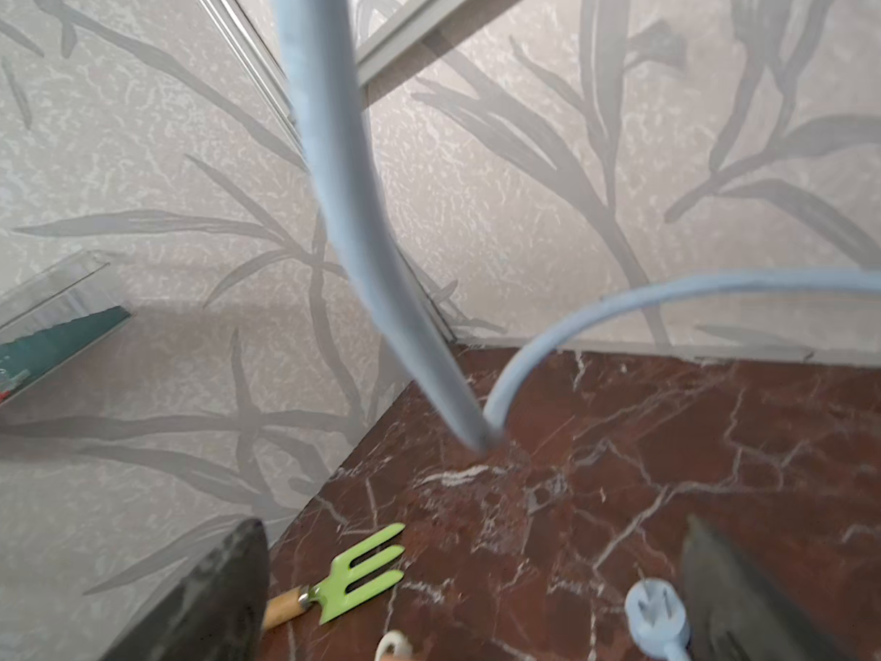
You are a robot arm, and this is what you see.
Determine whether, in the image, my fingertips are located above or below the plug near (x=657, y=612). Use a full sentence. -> The fingertips appear above the plug near (x=657, y=612) in the image.
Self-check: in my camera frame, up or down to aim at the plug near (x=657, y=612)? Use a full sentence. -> In image space, the end effector points at the plug near (x=657, y=612) after moving down.
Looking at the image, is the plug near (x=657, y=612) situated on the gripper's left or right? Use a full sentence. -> Horizontally, the plug near (x=657, y=612) is offset from the gripper to the right.
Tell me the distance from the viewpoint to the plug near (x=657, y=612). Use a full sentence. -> The photo places the plug near (x=657, y=612) at a depth of 12.1 in.
